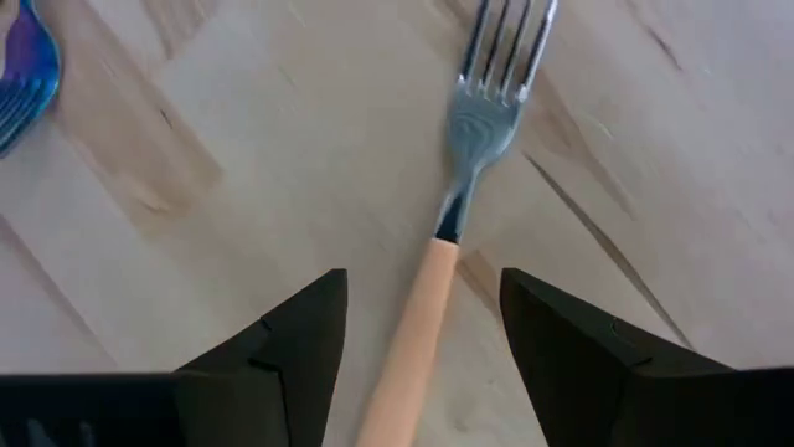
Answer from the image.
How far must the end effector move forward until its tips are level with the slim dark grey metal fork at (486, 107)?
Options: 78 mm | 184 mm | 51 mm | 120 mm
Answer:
51 mm
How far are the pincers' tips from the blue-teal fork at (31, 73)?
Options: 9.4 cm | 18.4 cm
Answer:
18.4 cm
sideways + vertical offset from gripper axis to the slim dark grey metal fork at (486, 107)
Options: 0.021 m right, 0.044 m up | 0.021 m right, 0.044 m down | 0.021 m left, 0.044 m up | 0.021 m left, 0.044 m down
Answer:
0.021 m right, 0.044 m up
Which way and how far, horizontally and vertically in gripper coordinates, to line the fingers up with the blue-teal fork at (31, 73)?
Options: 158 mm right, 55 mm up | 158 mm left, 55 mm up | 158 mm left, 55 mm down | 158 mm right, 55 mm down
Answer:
158 mm left, 55 mm up
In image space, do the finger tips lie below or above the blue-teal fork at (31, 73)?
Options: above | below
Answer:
below
